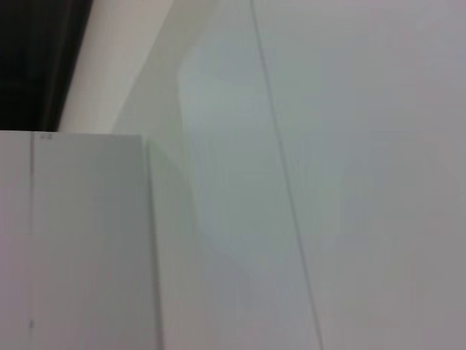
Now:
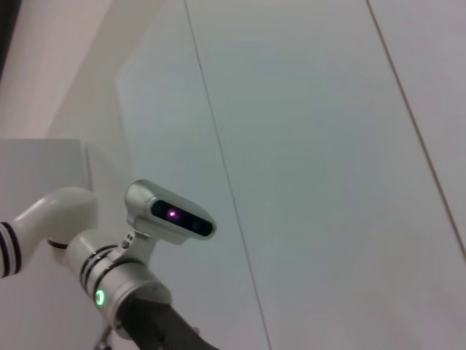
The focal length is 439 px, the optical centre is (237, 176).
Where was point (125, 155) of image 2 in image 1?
[182, 154]
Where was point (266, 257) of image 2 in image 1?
[325, 275]
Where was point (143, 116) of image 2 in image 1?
[200, 114]
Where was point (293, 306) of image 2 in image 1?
[354, 334]
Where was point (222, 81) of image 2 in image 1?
[284, 78]
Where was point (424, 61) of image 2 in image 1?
out of view
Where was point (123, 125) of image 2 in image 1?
[181, 123]
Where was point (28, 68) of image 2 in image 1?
[96, 65]
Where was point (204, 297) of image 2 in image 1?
[255, 310]
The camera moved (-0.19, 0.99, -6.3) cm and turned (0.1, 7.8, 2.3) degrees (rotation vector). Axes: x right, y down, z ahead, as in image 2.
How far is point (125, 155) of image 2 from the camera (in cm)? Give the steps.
In image 1: (182, 154)
Lens distortion: small
With the camera's turn undone = (182, 154) rotated by (-0.1, -7.8, -2.3) degrees = (119, 158)
Disparity in x = 119 - 125 = -6 px, too small to triangulate
Depth ≈ 120.8 cm
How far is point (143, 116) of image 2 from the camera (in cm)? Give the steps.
In image 1: (200, 114)
Lens distortion: small
With the camera's turn undone = (200, 114) rotated by (-0.1, -7.8, -2.3) degrees = (136, 116)
Disparity in x = 136 - 143 = -7 px, too small to triangulate
Depth ≈ 111.0 cm
